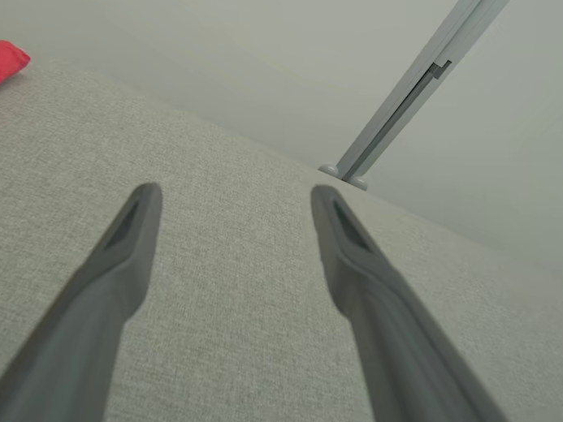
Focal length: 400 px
Query: What's farther from the viewpoint: point [560, 391] or point [205, 270]?
Result: Point [560, 391].
Query: What's farther from the viewpoint: point [338, 16] or point [262, 312]?
Result: Point [338, 16].
Query: What's farther from the viewpoint: point [34, 71] or point [267, 142]?
Result: Point [267, 142].
Query: How far are point [560, 391] and point [267, 142] from each other? No need to be exact.
Result: About 536 mm, straight-line.
